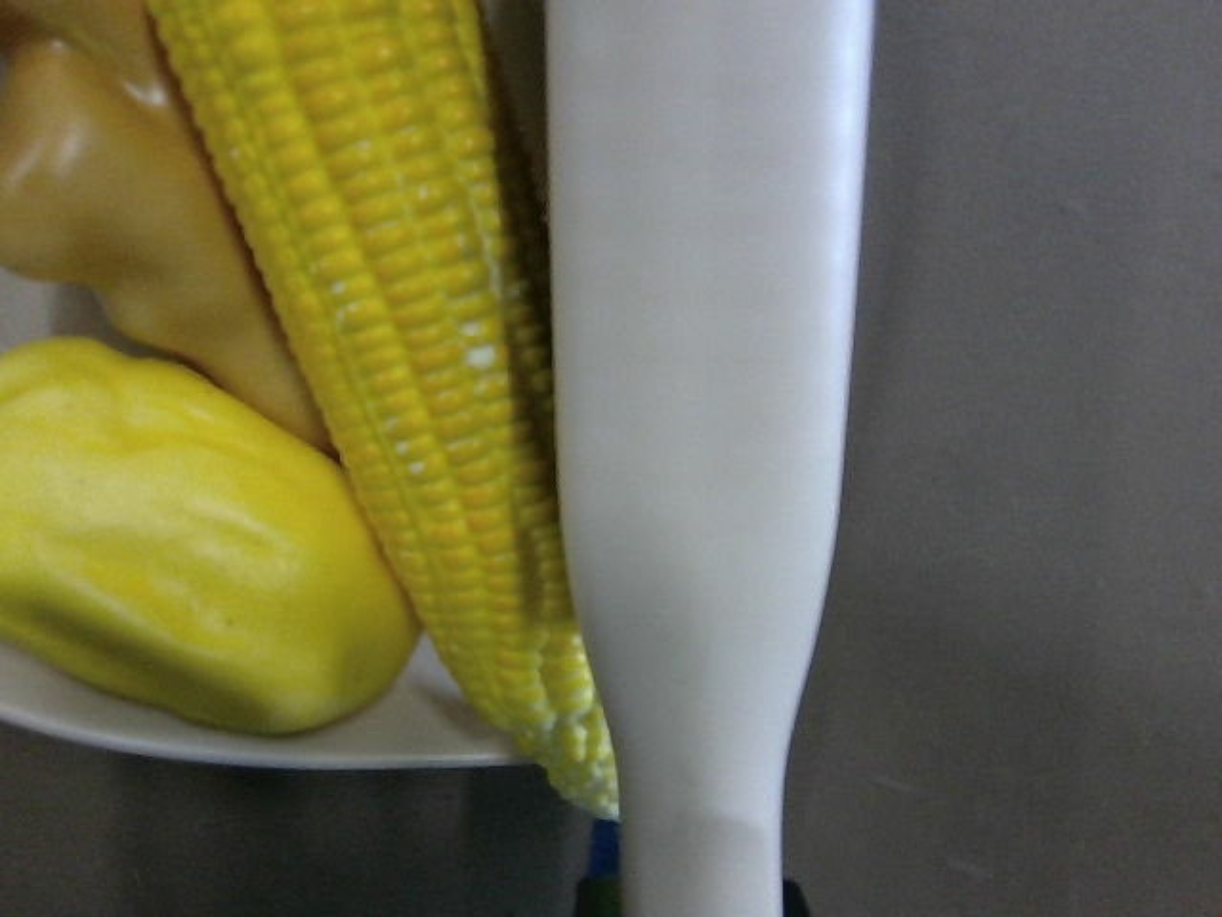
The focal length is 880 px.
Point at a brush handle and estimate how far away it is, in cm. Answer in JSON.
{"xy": [707, 123], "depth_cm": 10.1}
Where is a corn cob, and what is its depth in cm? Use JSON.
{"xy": [350, 115], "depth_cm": 12.8}
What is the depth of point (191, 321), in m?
0.160
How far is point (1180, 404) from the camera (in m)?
0.199
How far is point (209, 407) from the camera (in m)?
0.165
